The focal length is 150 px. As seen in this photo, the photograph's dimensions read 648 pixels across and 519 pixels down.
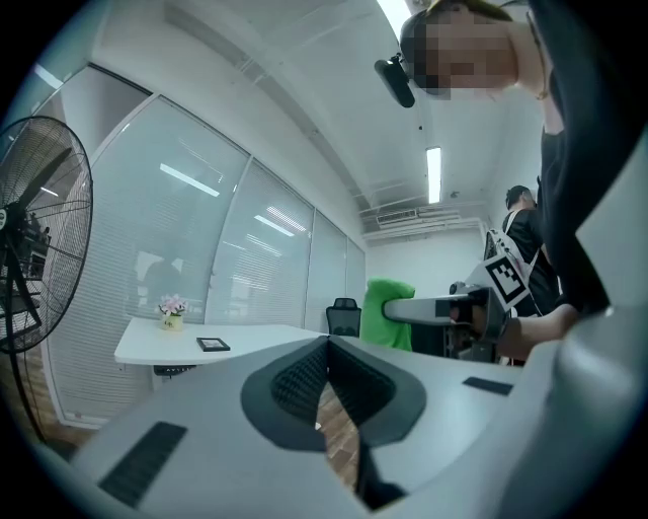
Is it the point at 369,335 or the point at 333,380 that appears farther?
the point at 369,335

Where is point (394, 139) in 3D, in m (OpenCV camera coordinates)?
(1.015, -1.759, 1.773)

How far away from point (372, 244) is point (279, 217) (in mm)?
2556

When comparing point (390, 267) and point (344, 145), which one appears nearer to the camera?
point (344, 145)

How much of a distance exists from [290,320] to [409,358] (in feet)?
5.05

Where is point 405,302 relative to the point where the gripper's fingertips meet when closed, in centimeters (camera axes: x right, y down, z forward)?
(8.9, -0.2, 5.7)

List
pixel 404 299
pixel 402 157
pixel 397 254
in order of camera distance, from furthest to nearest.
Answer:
pixel 397 254, pixel 402 157, pixel 404 299

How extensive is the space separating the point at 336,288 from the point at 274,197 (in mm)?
1493

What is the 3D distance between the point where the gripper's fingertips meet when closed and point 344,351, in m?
0.02

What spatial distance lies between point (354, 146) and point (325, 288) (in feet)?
7.13

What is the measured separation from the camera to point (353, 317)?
6.084 ft

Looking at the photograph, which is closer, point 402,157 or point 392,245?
point 402,157

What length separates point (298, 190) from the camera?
1.72m

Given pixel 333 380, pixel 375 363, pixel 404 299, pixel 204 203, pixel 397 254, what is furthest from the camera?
pixel 397 254

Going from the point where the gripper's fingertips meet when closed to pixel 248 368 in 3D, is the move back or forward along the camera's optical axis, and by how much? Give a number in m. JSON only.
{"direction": "back", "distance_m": 0.048}

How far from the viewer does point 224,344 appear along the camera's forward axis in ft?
1.75

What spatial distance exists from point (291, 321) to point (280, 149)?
1.94m

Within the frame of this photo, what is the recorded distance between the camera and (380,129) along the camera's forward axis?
1.68 metres

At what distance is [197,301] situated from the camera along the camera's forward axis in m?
0.82

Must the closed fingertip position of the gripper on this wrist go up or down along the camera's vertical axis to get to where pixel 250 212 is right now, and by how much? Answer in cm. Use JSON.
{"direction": "up", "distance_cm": 46.6}

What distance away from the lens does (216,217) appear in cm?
96.8

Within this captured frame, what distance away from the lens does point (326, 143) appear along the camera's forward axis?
2.06m

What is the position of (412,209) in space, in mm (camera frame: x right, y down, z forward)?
(1675, -965, 2603)

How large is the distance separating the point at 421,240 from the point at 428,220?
550 mm

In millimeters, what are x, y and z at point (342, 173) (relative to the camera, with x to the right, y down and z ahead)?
(329, -1575, 2567)

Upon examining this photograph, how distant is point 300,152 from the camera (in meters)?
1.81

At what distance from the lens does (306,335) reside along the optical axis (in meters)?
1.00
